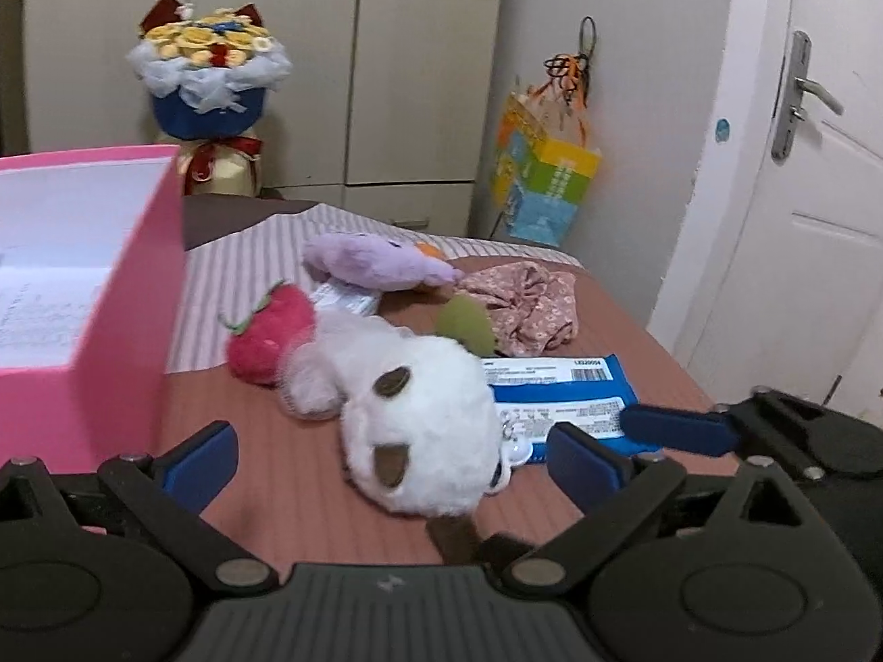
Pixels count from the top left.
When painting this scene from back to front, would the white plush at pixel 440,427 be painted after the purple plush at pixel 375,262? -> Yes.
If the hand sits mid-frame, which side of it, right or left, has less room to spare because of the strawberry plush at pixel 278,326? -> Left.
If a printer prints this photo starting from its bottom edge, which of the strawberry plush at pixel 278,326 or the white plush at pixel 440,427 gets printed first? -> The white plush.
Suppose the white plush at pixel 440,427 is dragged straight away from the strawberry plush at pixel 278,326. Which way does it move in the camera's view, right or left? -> Right.
